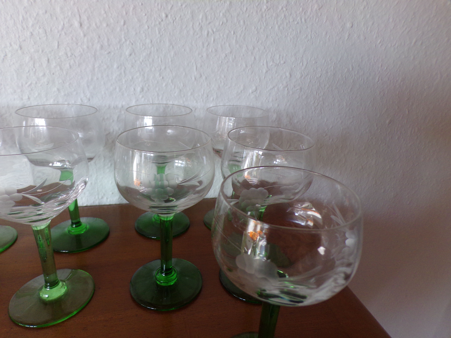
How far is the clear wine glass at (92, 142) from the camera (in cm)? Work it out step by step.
Edges: (52, 103), (92, 247)
Real size ≈ 15.3 cm
Apparent size = √((92 - 52)² + (247 - 103)²) = 149 px
Focal length ≈ 310 px
Distance = focal length × real size / apparent size = 310 × 15.3 / 149 = 31.8 cm
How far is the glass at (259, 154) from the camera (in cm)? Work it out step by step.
Edges: (276, 126), (234, 295)
Real size ≈ 15.1 cm
Apparent size = √((276 - 234)² + (295 - 126)²) = 174 px
Distance = focal length × real size / apparent size = 310 × 15.1 / 174 = 26.9 cm
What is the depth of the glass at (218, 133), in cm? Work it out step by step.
Edges: (266, 112), (204, 223)
Real size ≈ 14.8 cm
Apparent size = √((266 - 204)² + (223 - 112)²) = 127 px
Distance = focal length × real size / apparent size = 310 × 14.8 / 127 = 36.1 cm
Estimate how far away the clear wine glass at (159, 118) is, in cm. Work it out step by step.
Edges: (157, 103), (157, 239)
Real size ≈ 15.2 cm
Apparent size = 239 - 103 = 136 px
Distance = focal length × real size / apparent size = 310 × 15.2 / 136 = 34.6 cm
